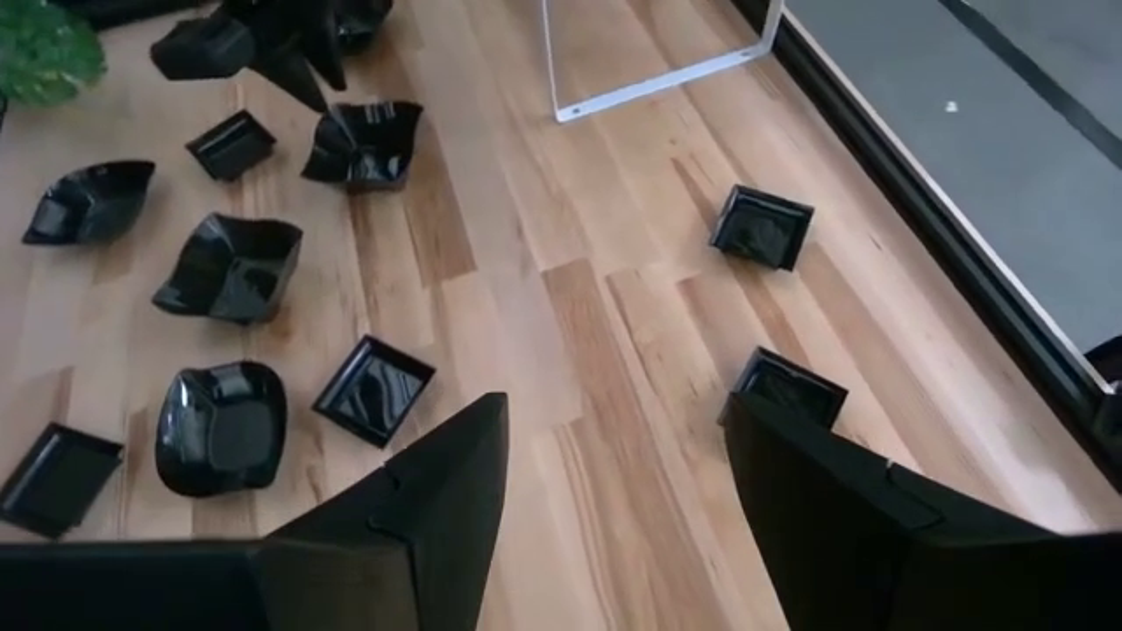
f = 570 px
Would you be wrong to say the square black plate near (67, 465) is in neither the centre nor the right of the picture?
a) no b) yes
a)
Suppose a toy car drives from the square black plate near (67, 465) straight to the photo's right side. Does it have to cross the middle of the photo?
a) no b) yes
b)
